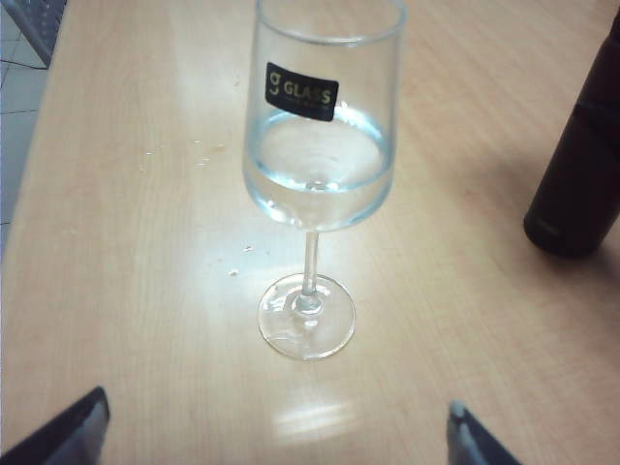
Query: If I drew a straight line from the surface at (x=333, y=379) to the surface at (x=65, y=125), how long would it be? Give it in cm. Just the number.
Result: 39.0
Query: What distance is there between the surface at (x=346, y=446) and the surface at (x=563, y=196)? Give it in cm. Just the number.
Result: 25.3
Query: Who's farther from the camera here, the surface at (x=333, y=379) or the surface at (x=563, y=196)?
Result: surface at (x=563, y=196)
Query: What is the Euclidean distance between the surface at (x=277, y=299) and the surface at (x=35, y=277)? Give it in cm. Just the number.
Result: 18.6
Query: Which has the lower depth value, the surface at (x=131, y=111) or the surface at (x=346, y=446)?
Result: surface at (x=346, y=446)
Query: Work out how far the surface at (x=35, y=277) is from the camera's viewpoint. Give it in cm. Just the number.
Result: 33.9
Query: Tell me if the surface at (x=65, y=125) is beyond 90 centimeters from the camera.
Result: no
